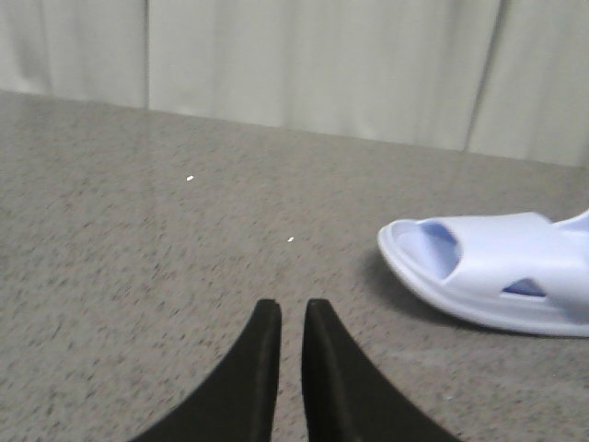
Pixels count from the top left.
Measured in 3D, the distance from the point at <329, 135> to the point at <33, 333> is 45.0 centimetres.
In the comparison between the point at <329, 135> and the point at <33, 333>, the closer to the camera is the point at <33, 333>.
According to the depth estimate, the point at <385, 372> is 26.3 centimetres from the camera.
